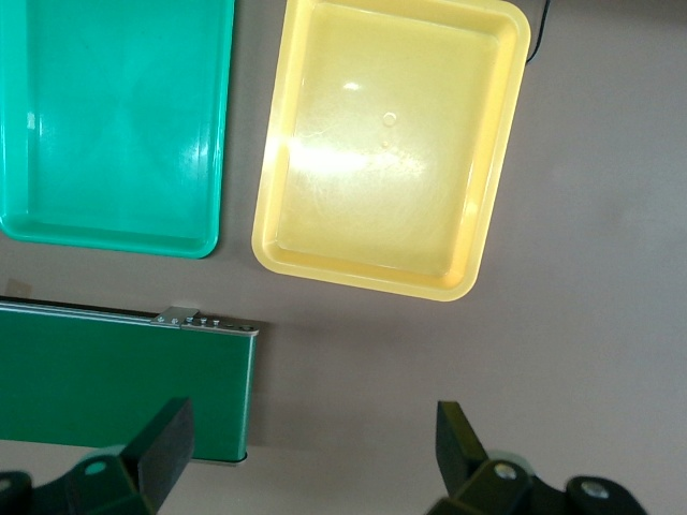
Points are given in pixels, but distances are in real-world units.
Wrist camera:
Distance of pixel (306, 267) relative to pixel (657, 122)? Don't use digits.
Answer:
forty-five centimetres
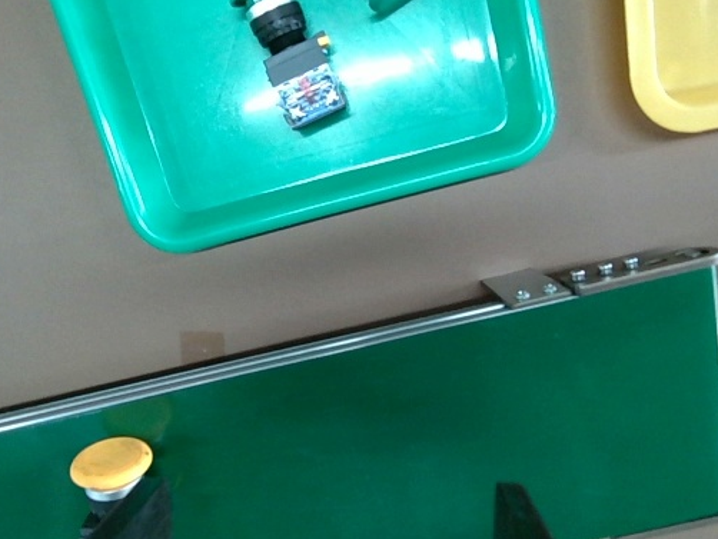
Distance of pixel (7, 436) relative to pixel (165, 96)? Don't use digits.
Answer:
twenty-one centimetres
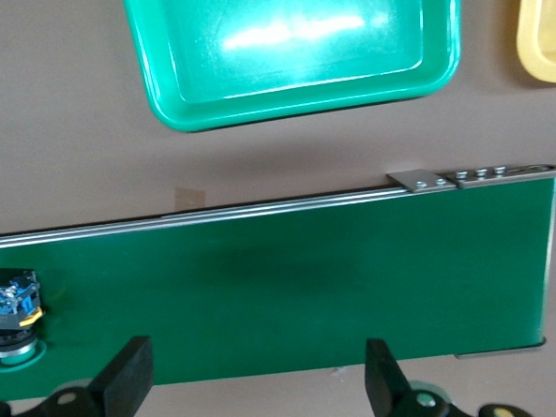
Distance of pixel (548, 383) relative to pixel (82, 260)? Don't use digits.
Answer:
fifty-one centimetres
